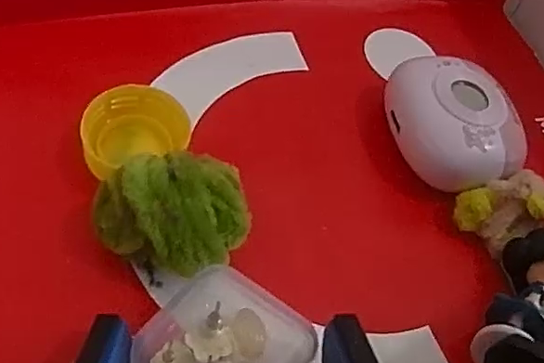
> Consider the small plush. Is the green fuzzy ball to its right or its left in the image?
left
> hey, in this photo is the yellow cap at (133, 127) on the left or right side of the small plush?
left
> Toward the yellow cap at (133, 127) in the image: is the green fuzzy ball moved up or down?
up
